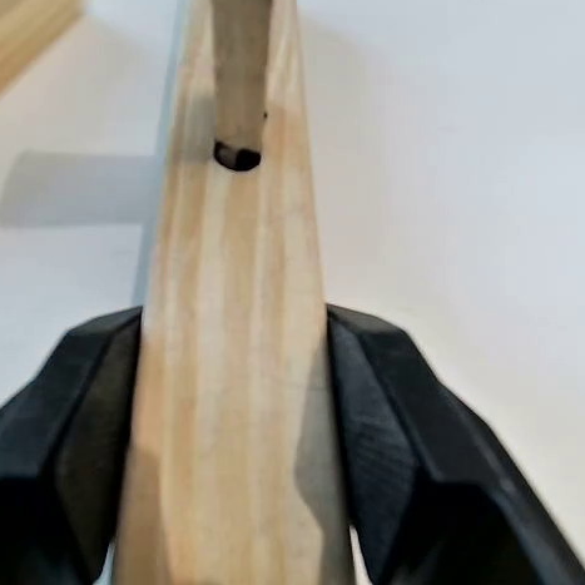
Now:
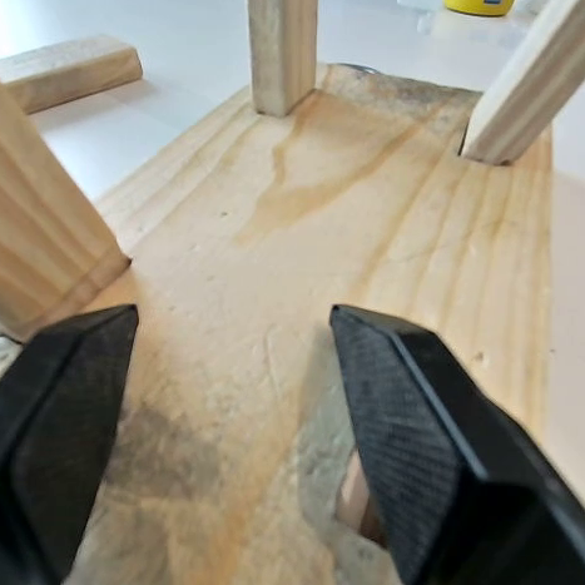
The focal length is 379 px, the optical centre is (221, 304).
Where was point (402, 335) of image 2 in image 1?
on the gripper
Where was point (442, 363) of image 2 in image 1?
on the gripper
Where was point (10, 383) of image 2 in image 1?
on the gripper
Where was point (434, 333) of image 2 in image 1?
on the gripper
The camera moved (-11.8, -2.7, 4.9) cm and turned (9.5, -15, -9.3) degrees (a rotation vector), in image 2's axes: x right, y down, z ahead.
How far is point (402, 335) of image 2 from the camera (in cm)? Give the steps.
Match in image 1: it moves with the camera, so can't triangulate
Estimated depth: about 6.9 cm
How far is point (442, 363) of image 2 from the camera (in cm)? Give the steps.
Match in image 1: it moves with the camera, so can't triangulate
Estimated depth: about 6.4 cm
